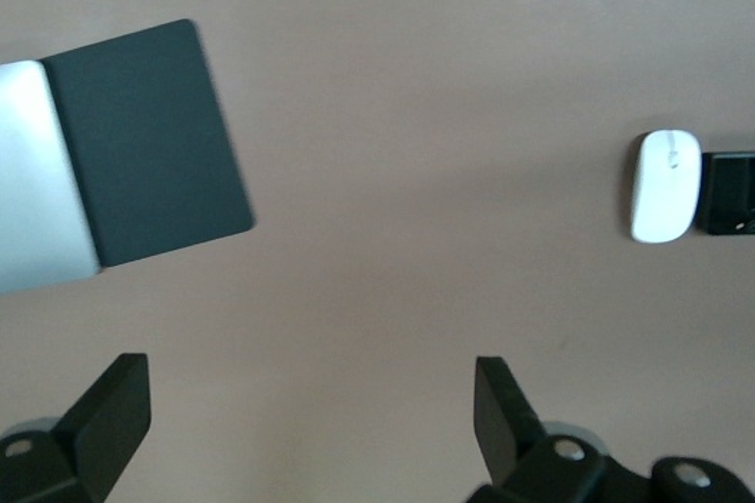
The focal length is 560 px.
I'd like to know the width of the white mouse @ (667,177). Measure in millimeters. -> 63 millimeters.
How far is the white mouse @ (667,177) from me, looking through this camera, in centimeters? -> 52.9 centimeters.
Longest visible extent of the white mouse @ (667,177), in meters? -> 0.111 meters.
